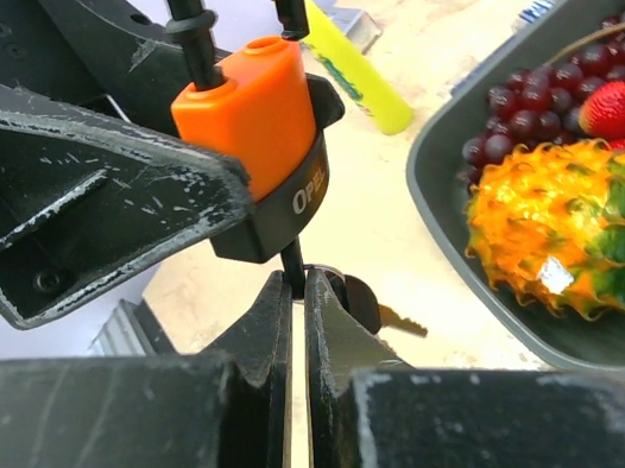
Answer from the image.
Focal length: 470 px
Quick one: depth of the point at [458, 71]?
Approximately 49.2 centimetres.

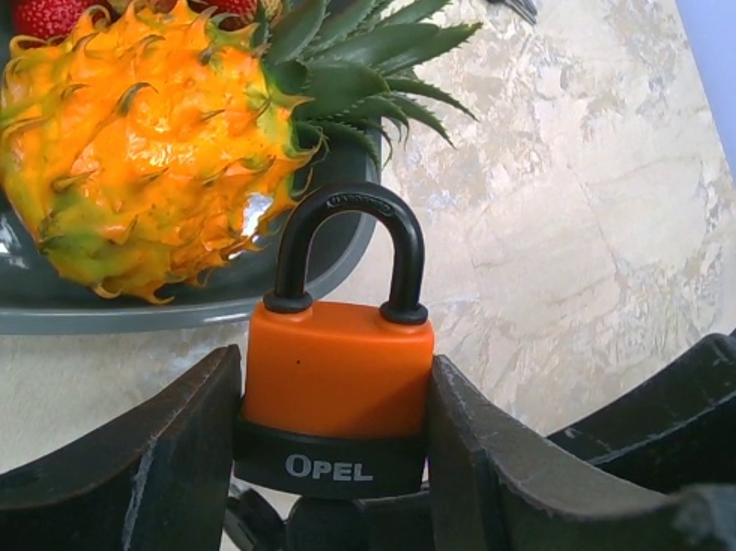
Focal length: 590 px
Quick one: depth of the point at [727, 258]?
Approximately 55.5 centimetres.

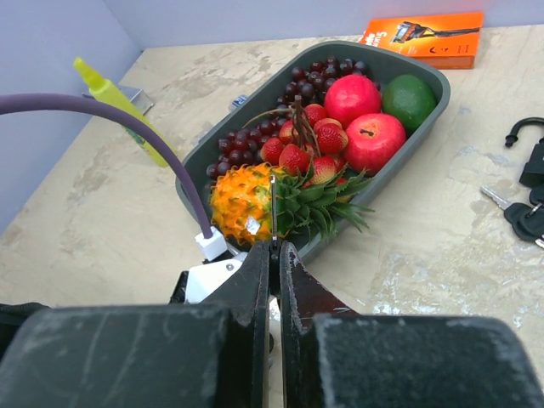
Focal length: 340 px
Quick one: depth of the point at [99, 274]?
Approximately 51.8 centimetres.

